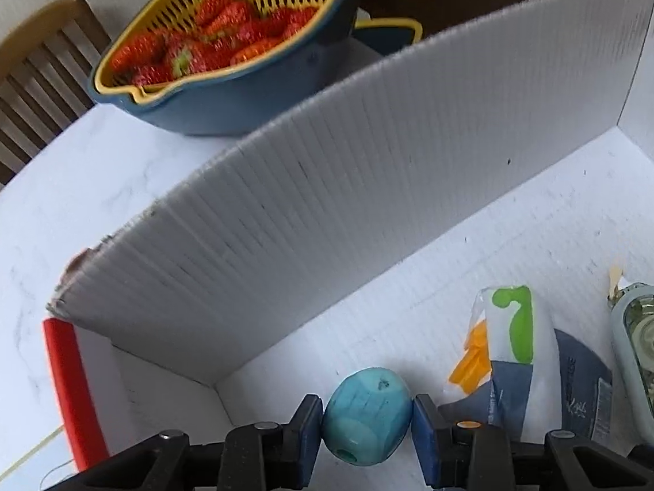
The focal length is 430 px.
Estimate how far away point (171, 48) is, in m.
0.223
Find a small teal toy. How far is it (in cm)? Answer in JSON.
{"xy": [369, 411], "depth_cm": 14.0}
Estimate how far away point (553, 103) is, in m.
0.163
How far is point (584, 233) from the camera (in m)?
0.193
